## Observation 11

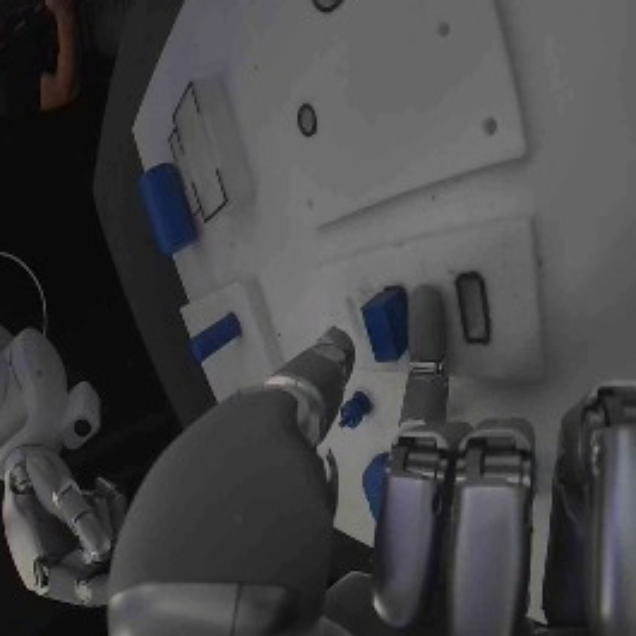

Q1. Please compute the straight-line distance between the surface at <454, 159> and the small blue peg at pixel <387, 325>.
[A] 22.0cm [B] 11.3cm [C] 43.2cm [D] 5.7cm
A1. [D]

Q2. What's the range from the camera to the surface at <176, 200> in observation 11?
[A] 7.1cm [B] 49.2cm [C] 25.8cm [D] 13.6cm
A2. [C]

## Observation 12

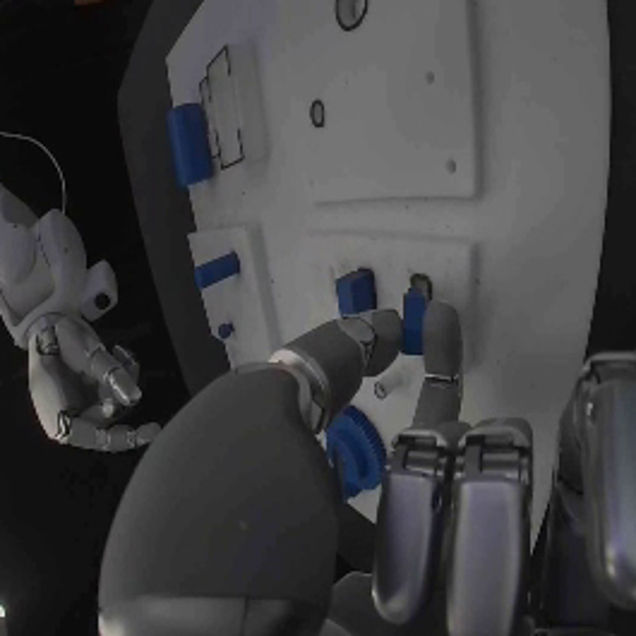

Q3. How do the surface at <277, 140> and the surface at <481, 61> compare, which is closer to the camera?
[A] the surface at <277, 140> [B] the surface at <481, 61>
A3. [B]

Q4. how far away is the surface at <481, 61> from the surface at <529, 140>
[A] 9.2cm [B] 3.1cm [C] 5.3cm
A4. [B]

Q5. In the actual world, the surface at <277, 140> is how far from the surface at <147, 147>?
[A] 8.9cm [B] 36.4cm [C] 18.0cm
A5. [B]

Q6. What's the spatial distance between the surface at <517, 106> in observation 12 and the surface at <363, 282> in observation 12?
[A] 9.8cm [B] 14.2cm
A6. [A]

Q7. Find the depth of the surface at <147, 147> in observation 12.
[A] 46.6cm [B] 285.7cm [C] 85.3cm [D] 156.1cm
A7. [A]

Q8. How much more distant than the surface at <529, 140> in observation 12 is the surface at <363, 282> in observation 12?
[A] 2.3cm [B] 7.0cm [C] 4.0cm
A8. [B]

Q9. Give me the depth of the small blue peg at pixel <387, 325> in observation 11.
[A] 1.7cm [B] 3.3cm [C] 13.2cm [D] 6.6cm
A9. [C]

